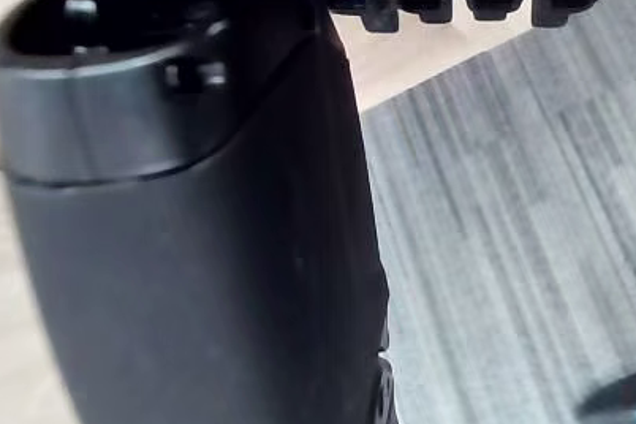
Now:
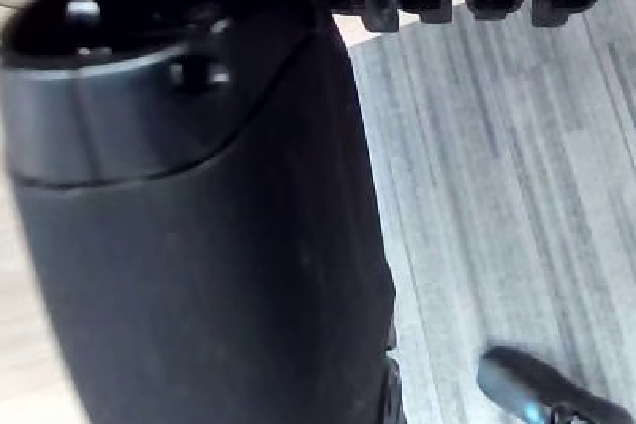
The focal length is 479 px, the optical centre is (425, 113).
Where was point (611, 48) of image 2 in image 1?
[562, 117]
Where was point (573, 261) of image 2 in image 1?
[554, 340]
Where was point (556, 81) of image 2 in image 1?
[514, 155]
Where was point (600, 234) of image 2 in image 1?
[577, 308]
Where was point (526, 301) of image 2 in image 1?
[512, 388]
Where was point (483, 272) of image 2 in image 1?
[465, 362]
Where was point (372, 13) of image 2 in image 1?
on the gripper
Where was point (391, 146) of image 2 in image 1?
hidden
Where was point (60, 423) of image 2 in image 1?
out of view
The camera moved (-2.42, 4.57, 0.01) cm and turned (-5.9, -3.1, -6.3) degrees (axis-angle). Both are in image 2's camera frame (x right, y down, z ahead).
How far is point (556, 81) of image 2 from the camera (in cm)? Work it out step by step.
Match in image 1: (514, 155)
Lens distortion: small
Without the rotation = (514, 155) rotated by (5.9, 3.1, 6.3) degrees = (538, 117)
Parallax in y = 117 - 81 = 36 px
Pixels from centre = 117 - 113 = 4 px
Depth = (focal length · move down - pixels from centre · move ahead) / parallax = (479 · 4.57 - 4 · 0.01) / 36 = (2189.03 - 0.04) / 36 = 2188.99 / 36 = 60.8 cm
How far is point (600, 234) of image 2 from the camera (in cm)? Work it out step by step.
Match in image 1: (577, 308)
Lens distortion: small
Without the rotation = (577, 308) rotated by (5.9, 3.1, 6.3) degrees = (580, 272)
Parallax in y = 272 - 234 = 38 px
Pixels from centre = 272 - 113 = 159 px
Depth = (focal length · move down - pixels from centre · move ahead) / parallax = (479 · 4.57 - 159 · 0.01) / 38 = (2189.03 - 1.59) / 38 = 2187.44 / 38 = 57.6 cm
